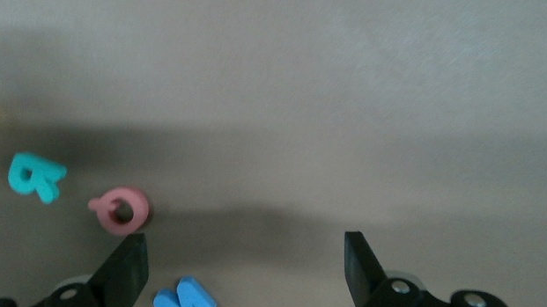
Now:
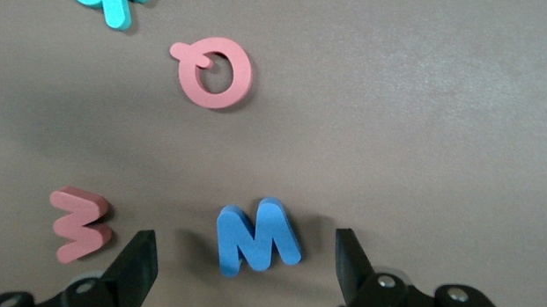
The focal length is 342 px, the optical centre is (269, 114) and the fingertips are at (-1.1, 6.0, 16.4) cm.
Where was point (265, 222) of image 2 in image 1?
[184, 295]
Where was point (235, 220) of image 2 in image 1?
[165, 300]
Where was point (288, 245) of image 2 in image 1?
[203, 306]
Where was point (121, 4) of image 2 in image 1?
[49, 186]
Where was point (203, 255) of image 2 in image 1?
out of view
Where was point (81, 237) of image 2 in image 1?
out of view
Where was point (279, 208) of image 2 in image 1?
[191, 284]
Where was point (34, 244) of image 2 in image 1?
out of view
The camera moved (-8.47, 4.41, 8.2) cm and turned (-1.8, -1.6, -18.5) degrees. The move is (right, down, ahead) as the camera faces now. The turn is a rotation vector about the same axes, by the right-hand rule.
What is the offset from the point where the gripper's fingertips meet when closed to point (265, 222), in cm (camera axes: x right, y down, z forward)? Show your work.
Same point in image 1: (184, 295)
Lens distortion: small
Without the rotation = (184, 295) rotated by (1.8, 1.6, 18.5) degrees = (145, 246)
Shift in x = 145 - 265 = -120 px
Pixels from centre = 145 - 269 = -124 px
Depth = (focal length * move right - pixels from centre * move ahead) / shift = (342 * (-8.47) - (-124) * 8.2) / (-120) = (-2896.74 - (-1016.8)) / (-120) = -1879.94 / (-120) = 15.7 cm
Right of the camera = (x - centre x) * depth / focal length = (265 - 269) * 15.7 / 342 = -0.2 cm
Down from the camera = (y - centre y) * depth / focal length = (222 - 114) * 15.7 / 342 = 5.0 cm
From the fingertips = (right, down, depth) - fingertips = (-0.2, 5.0, 15.7) - (-1.1, 6.0, 16.4) = (0.9, -1.0, -0.7) cm
Would the fingertips close on that exact spot? maybe
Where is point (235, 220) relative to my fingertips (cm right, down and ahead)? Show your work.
Same point in image 1: (165, 300)
Lens distortion: small
Without the rotation = (165, 300) rotated by (1.8, 1.6, 18.5) degrees = (126, 245)
Shift in x = 126 - 235 = -109 px
Pixels from centre = 126 - 269 = -143 px
Depth = (focal length * move right - pixels from centre * move ahead) / shift = (342 * (-8.47) - (-143) * 8.2) / (-109) = (-2896.74 - (-1172.6)) / (-109) = -1724.14 / (-109) = 15.8 cm
Right of the camera = (x - centre x) * depth / focal length = (235 - 269) * 15.8 / 342 = -1.6 cm
Down from the camera = (y - centre y) * depth / focal length = (220 - 114) * 15.8 / 342 = 4.9 cm
From the fingertips = (right, down, depth) - fingertips = (-1.6, 4.9, 15.8) - (-1.1, 6.0, 16.4) = (-0.5, -1.1, -0.6) cm
Would the fingertips close on that exact spot? maybe
